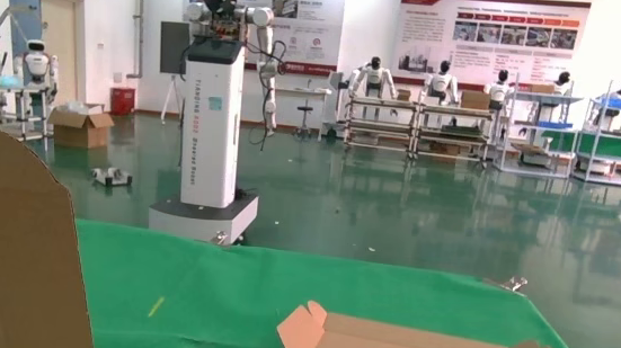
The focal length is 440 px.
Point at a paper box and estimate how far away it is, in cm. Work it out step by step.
Location: (77, 130)
Endpoints: (78, 146), (81, 114)
Size in the image = sqrt((81 - 78)^2 + (146 - 114)^2) = 32 px
Actual size ≈ 35.4 cm
Distance = focal length * actual size / size in the image = 440 * 35.4 / 32 = 486.8 cm
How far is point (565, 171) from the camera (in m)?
5.562
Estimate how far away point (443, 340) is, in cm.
57.3
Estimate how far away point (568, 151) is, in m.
5.428
